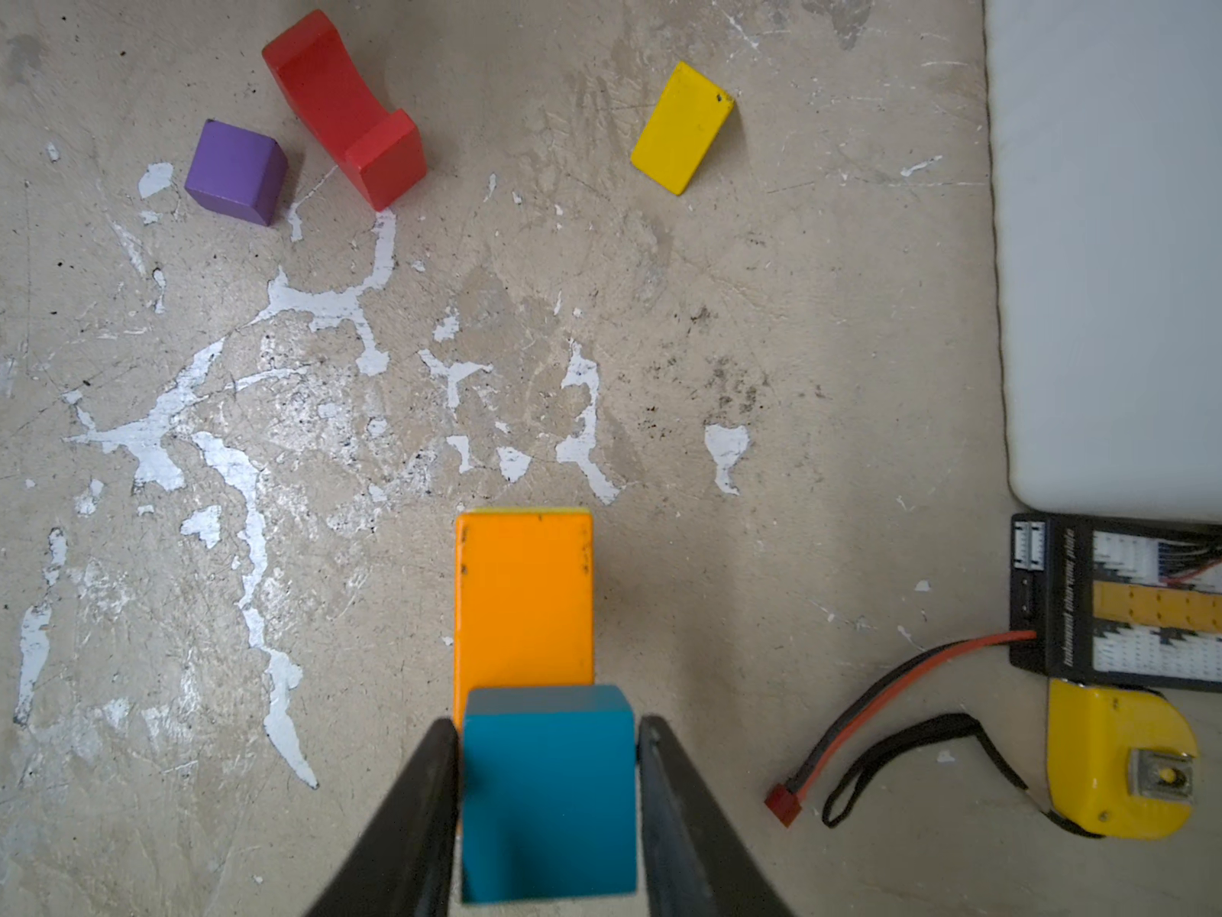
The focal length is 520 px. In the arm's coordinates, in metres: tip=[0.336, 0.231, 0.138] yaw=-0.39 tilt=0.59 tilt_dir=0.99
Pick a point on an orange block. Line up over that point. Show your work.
Orange block: at (524, 596)
Where the gripper would land: (540, 749)
Gap right in the image ≈ -0.001 m
Gap up in the image ≈ 0.024 m
Image right, in the arm's axes = (cos(yaw), sin(yaw)) = (cos(-0.39), sin(-0.39)) = (0.925, -0.380)
Image up, in the arm's axes = (-sin(yaw), cos(yaw)) = (0.380, 0.925)
Move = gap right × image right + gap up × image up = -0.001 × (0.925, -0.380) + 0.024 × (0.380, 0.925) = (0.008, 0.023) m
Target = tip + move = (0.336, 0.231) + (0.008, 0.023) = (0.344, 0.254) m
Distance to move = √(0.008² + 0.023²) = 0.024 m
Lined up before moving (within 0.02 m)? 0.024 ≥ 0.02, so no
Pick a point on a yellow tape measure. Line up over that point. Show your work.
Yellow tape measure: at (1119, 763)
Where the gripper would land: (540, 749)
Gap right in the image ≈ 0.261 m
Gap up in the image ≈ -0.060 m
Image right, in the arm's axes = (cos(yaw), sin(yaw)) = (cos(-0.39), sin(-0.39)) = (0.925, -0.380)
Image up, in the arm's axes = (-sin(yaw), cos(yaw)) = (0.380, 0.925)
Move = gap right × image right + gap up × image up = 0.261 × (0.925, -0.380) + (-0.060) × (0.380, 0.925) = (0.219, -0.155) m
Target = tip + move = (0.336, 0.231) + (0.219, -0.155) = (0.555, 0.076) m
Distance to move = √(0.219² + (-0.155)²) = 0.268 m
Lined up before moving (within 0.02 m)? 0.268 ≥ 0.02, so no
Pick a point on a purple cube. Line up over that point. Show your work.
Purple cube: at (234, 171)
Where the gripper would land: (540, 749)
Gap right in the image ≈ -0.112 m
Gap up in the image ≈ 0.171 m
Image right, in the arm's axes = (cos(yaw), sin(yaw)) = (cos(-0.39), sin(-0.39)) = (0.925, -0.380)
Image up, in the arm's axes = (-sin(yaw), cos(yaw)) = (0.380, 0.925)
Move = gap right × image right + gap up × image up = -0.112 × (0.925, -0.380) + 0.171 × (0.380, 0.925) = (-0.039, 0.201) m
Target = tip + move = (0.336, 0.231) + (-0.039, 0.201) = (0.297, 0.432) m
Distance to move = √((-0.039)² + 0.201²) = 0.205 m
Lined up before moving (within 0.02 m)? 0.205 ≥ 0.02, so no
